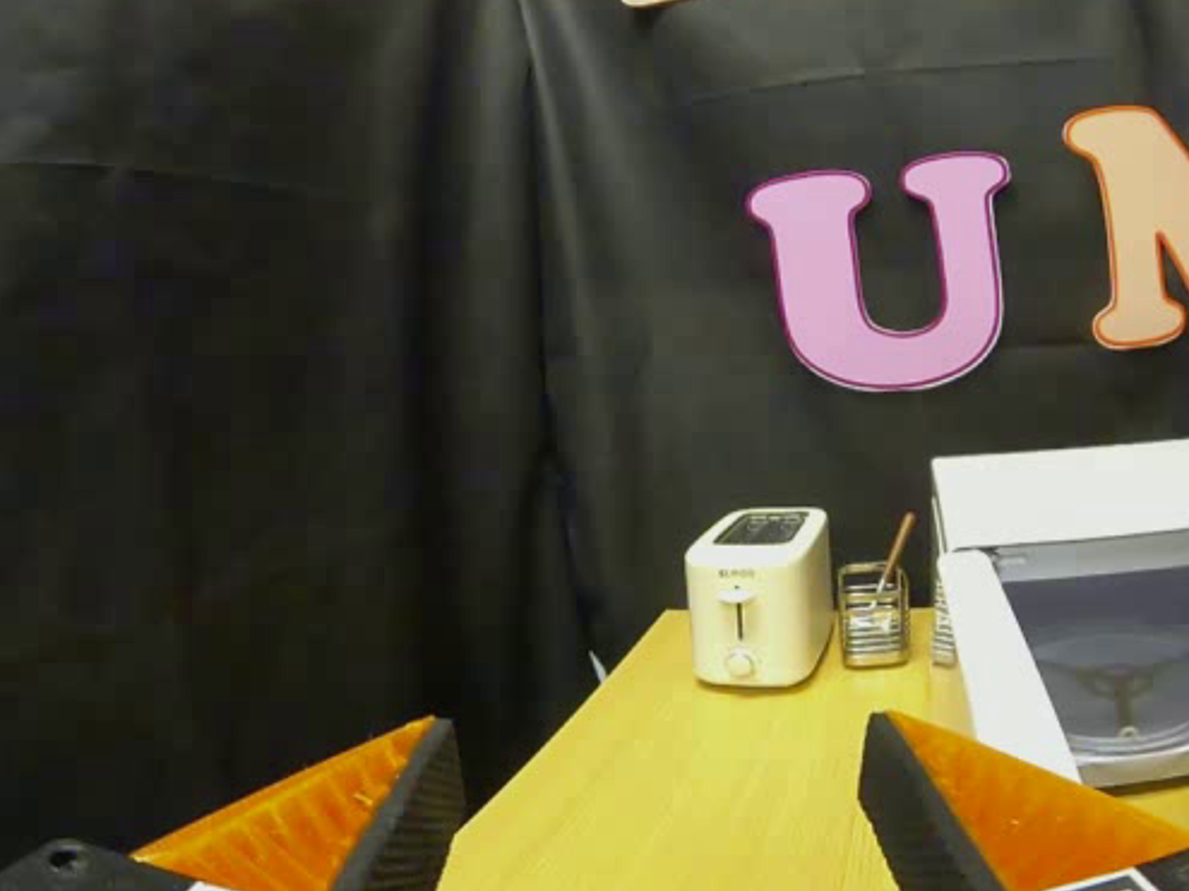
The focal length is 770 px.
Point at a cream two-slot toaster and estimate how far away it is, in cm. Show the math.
Pixel: (755, 563)
Opposite edges: (687, 603), (829, 592)
Span in the image = sqrt((829 - 687)**2 + (603 - 592)**2) = 142 px
True span ~ 13.3 cm
Depth = focal length * true span / span in the image = 770 * 13.3 / 142 = 72.1 cm
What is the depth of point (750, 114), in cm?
89.5
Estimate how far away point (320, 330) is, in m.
0.624
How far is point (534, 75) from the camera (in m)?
0.981
